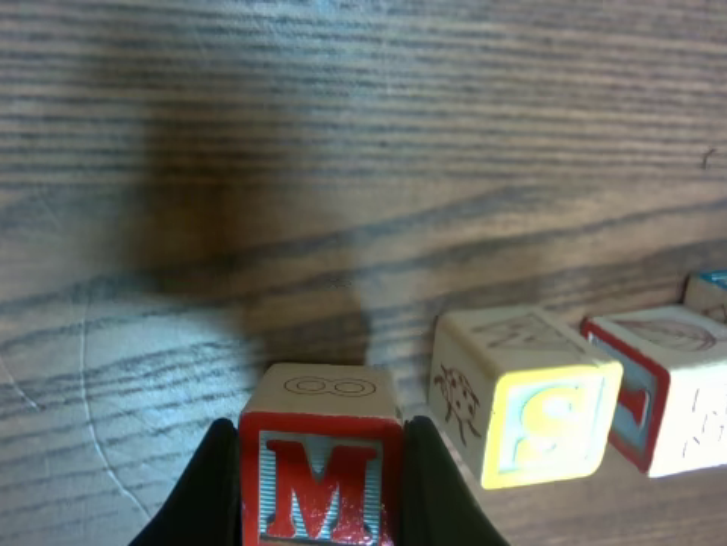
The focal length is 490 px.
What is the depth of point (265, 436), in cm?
8.6
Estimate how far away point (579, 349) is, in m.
0.11
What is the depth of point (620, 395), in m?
0.12
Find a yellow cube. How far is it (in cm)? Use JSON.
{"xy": [526, 384], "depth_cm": 10.1}
